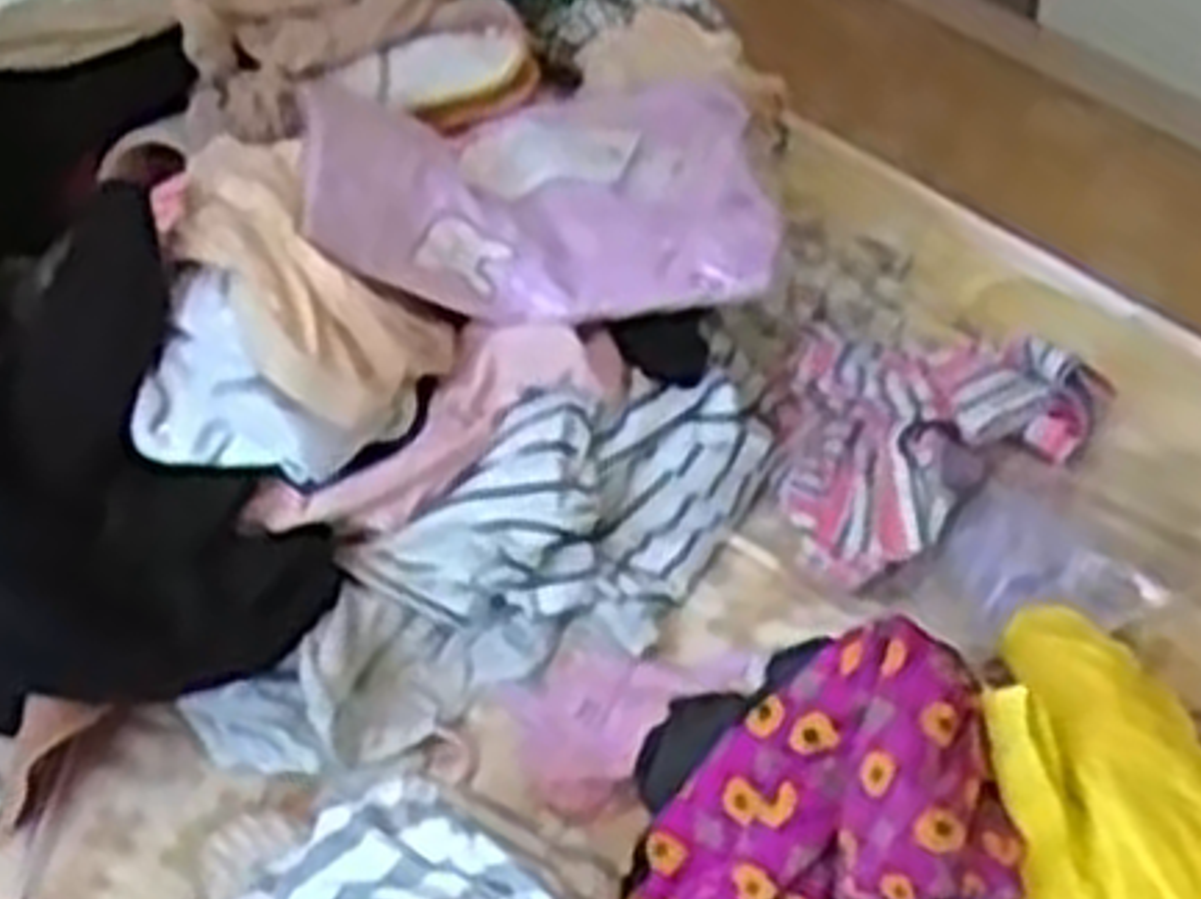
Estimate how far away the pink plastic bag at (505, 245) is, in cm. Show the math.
Opposite edges: (303, 207), (779, 207)
Actual size ≈ 25.3 cm
Size in the image = 779 - 303 = 476 px
Focal length ≈ 2050 px
Depth = focal length · actual size / size in the image = 2050 · 25.3 / 476 = 109.0 cm
